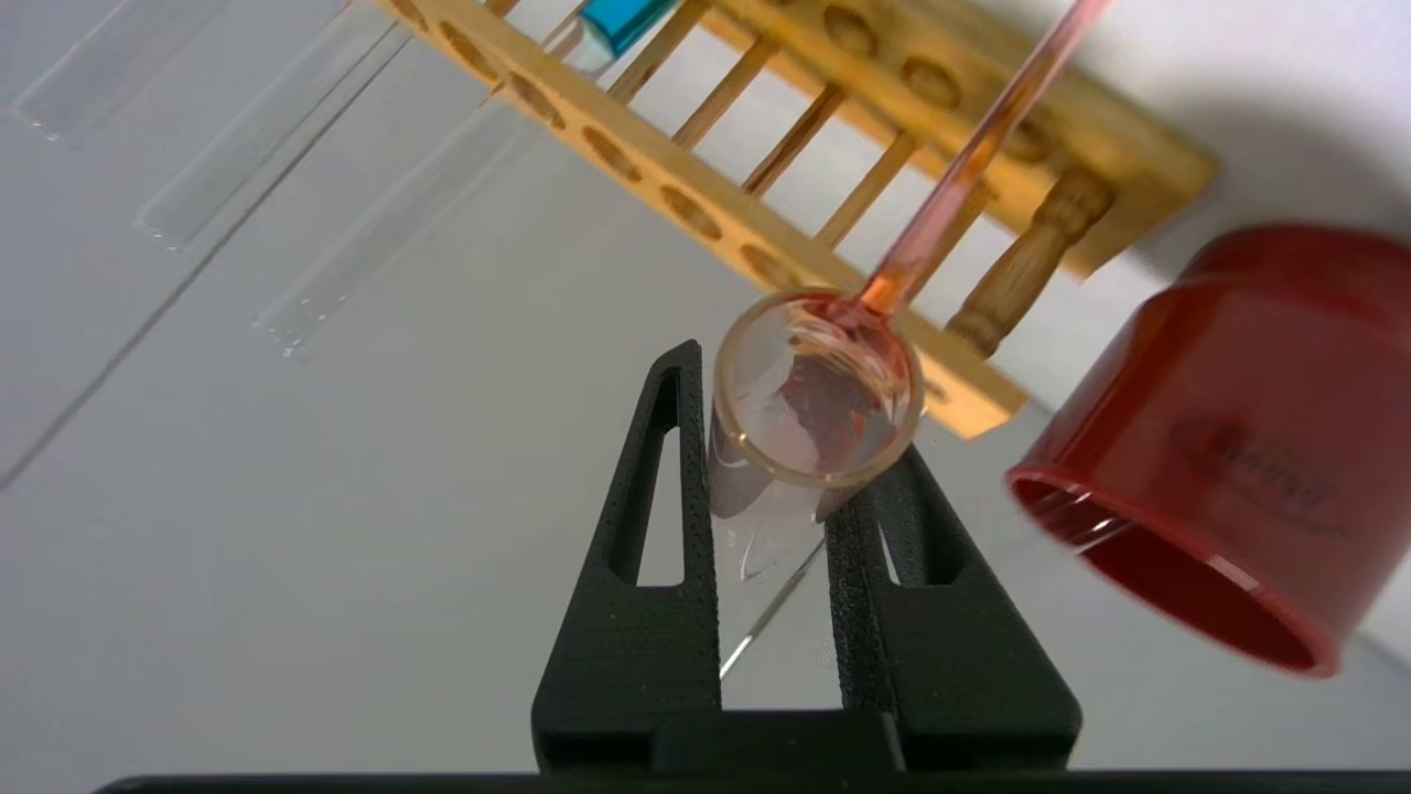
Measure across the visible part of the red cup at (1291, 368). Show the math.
Physical span ≈ 11.3 cm
Endpoints: (1152, 605), (1370, 235)
Apparent span = sqrt((1370 - 1152)^2 + (605 - 235)^2) = 429 px
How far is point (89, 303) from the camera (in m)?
0.431
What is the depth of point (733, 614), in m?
0.380
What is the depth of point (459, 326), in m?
0.414
